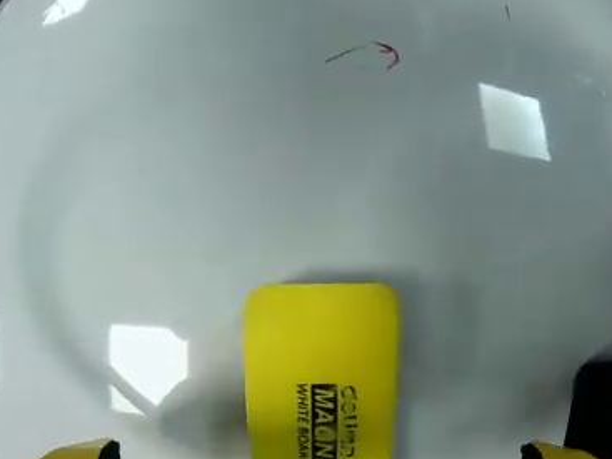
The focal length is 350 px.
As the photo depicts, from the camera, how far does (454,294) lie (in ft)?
0.436

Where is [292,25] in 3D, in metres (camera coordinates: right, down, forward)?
(-0.008, -0.109, 0.164)

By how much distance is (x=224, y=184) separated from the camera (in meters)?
0.144

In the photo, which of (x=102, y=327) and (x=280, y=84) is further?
(x=280, y=84)

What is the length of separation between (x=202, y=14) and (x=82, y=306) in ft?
0.545

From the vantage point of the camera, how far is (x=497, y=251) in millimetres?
137

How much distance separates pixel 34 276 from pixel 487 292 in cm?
21.3

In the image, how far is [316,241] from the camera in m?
0.138

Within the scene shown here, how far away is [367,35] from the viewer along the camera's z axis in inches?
6.39

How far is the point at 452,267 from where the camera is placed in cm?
13.5

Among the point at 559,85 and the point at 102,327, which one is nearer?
the point at 102,327

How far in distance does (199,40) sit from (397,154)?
120mm

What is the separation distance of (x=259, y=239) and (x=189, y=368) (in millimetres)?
59

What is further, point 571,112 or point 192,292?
point 571,112

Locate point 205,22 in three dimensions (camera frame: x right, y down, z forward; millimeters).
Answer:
(-55, -118, 167)

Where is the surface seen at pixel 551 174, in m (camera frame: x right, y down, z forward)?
(0.122, -0.034, 0.145)

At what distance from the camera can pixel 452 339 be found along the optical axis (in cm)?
12.9

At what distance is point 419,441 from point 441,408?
1.7cm

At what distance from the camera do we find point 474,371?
0.412 ft

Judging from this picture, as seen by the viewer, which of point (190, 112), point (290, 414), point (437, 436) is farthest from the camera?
point (190, 112)

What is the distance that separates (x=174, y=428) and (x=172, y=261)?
0.229 ft

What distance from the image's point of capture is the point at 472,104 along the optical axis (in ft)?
0.502

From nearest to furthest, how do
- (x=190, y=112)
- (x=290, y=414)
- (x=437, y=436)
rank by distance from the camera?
(x=290, y=414) → (x=437, y=436) → (x=190, y=112)
